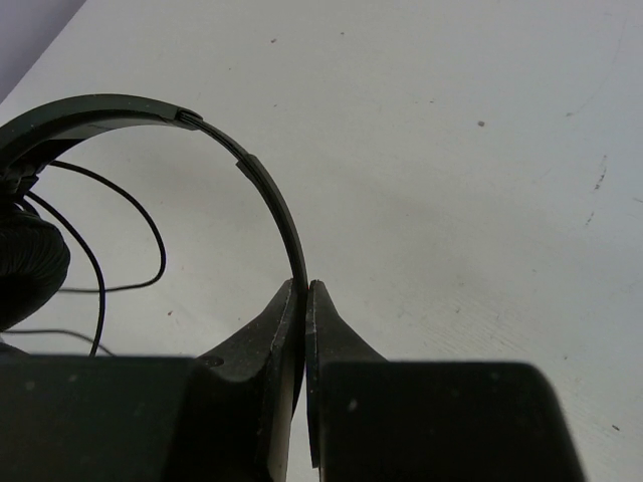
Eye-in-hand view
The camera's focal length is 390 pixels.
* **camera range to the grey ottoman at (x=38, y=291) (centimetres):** No grey ottoman in view.
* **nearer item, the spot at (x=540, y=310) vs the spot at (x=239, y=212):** spot at (x=540, y=310)
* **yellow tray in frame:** False.
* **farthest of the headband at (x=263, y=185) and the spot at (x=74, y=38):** spot at (x=74, y=38)
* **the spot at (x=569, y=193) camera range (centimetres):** 32.6
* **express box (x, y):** Can't see any express box.
